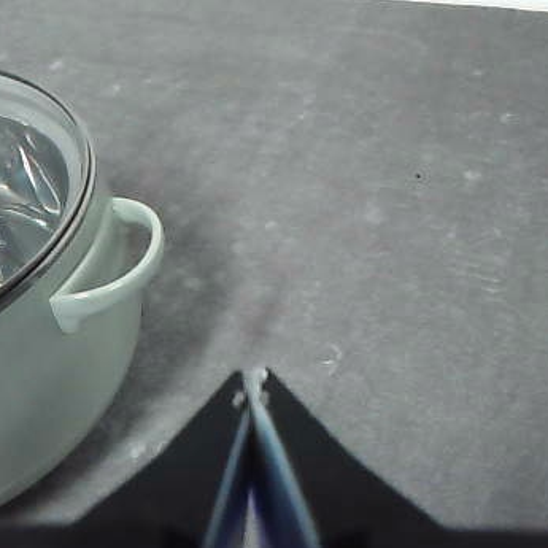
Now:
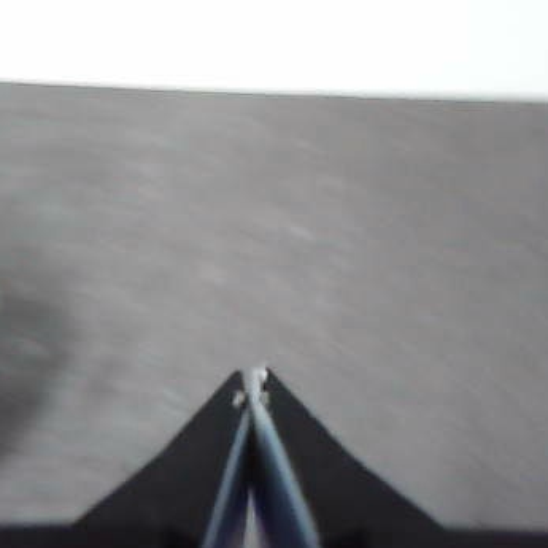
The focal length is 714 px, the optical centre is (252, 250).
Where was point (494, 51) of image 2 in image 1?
out of view
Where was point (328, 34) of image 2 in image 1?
out of view
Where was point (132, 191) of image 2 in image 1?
[287, 116]
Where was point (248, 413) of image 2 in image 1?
on the gripper
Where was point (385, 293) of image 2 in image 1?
out of view
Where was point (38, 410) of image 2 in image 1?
[196, 347]
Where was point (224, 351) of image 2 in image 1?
[388, 305]
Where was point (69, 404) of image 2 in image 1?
[226, 343]
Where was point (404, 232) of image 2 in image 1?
out of view
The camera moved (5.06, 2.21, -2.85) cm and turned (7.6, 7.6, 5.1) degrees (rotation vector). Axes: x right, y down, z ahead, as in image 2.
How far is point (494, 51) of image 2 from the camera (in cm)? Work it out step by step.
Same point in image 1: out of view, so can't triangulate
Estimated depth ≈ 75.1 cm
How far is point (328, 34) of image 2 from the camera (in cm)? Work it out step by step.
Same point in image 1: out of view, so can't triangulate
Estimated depth ≈ 77.4 cm
